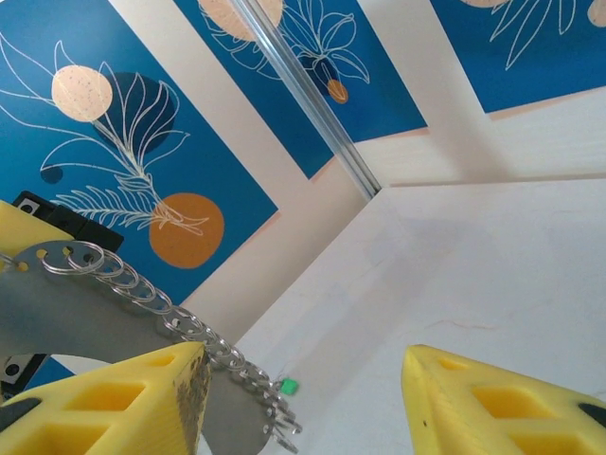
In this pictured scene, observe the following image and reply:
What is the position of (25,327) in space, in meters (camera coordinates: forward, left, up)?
(0.143, 0.107, -0.039)

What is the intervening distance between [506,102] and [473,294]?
296 millimetres

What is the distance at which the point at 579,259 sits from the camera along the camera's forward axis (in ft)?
1.451

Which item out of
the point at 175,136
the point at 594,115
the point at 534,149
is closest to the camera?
the point at 594,115

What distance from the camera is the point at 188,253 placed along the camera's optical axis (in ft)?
2.631

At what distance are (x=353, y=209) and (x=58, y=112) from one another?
0.687m

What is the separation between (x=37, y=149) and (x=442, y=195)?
770 millimetres

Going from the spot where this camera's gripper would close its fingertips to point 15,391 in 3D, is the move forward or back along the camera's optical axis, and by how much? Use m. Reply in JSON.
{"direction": "forward", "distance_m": 0.103}

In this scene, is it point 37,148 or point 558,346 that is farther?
point 37,148

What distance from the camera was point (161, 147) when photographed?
766 millimetres

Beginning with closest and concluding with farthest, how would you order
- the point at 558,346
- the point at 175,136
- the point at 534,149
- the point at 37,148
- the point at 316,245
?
the point at 558,346, the point at 534,149, the point at 37,148, the point at 175,136, the point at 316,245

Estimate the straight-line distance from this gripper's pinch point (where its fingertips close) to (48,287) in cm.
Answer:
11.0

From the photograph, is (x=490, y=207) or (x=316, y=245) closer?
(x=490, y=207)

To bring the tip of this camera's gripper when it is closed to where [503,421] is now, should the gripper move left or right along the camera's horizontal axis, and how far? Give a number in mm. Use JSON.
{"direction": "right", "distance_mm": 31}

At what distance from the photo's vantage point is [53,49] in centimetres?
67.2

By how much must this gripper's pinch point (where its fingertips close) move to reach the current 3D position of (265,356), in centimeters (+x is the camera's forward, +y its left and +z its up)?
(59.6, 6.7, -20.7)

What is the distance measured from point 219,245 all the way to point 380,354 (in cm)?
45.0

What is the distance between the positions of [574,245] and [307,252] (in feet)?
1.895

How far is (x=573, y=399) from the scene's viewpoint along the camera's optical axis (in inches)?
2.56

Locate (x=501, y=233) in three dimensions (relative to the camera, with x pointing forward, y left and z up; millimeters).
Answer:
(557, -302, -9)

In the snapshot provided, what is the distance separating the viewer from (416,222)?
2.386 ft

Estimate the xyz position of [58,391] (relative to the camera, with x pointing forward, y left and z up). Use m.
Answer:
(0.067, 0.044, -0.030)

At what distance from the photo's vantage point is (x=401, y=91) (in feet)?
2.278

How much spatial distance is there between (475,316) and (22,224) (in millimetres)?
479

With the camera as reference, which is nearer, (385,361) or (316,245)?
(385,361)

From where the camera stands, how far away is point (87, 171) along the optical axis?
709 millimetres

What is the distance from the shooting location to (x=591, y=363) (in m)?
0.350
